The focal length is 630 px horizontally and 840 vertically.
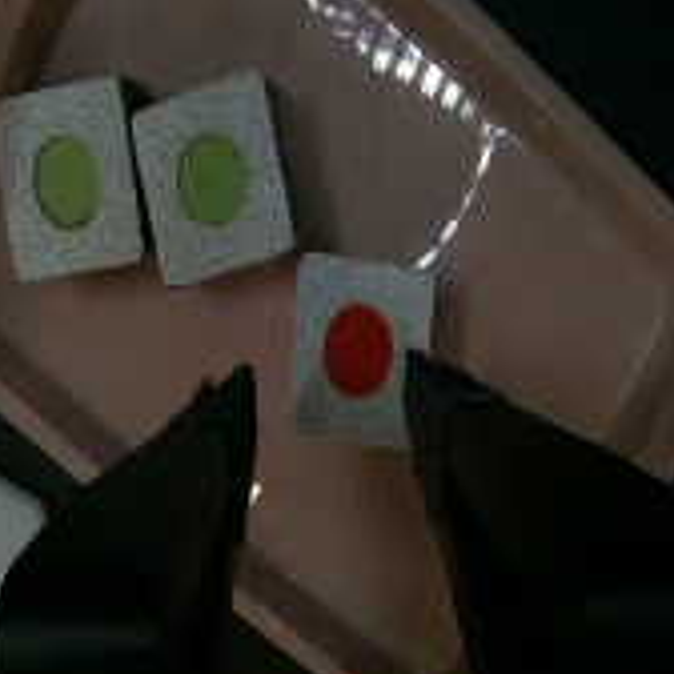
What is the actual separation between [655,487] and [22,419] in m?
0.169

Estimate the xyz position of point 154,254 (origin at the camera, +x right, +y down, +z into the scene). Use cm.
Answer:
(-5.5, -1.8, 18.5)

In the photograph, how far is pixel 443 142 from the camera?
18.2 centimetres

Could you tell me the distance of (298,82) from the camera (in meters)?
0.178

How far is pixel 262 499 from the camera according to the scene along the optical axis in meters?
0.200

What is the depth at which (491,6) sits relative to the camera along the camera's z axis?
176 millimetres

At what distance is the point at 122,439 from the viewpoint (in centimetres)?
19.4

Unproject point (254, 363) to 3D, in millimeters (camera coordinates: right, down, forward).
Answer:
(-25, 6, 191)

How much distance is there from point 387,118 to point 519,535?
114 mm

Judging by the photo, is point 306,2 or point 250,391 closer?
point 250,391

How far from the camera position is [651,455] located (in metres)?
0.189

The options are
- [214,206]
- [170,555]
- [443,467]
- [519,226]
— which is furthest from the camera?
[519,226]

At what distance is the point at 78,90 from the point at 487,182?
0.377 ft

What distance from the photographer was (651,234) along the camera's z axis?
0.182 meters

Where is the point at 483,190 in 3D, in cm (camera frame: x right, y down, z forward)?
(4.2, -3.2, 18.4)

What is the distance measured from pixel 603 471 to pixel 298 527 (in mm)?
125

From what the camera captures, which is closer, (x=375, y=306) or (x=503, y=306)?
(x=375, y=306)

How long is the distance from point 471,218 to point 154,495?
125 mm

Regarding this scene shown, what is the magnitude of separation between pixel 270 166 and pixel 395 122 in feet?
0.136

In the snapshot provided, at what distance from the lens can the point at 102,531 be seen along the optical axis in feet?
0.263

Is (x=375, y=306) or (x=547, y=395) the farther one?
(x=547, y=395)

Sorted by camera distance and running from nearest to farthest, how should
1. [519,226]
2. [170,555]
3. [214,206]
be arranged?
1. [170,555]
2. [214,206]
3. [519,226]

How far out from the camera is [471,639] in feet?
0.374
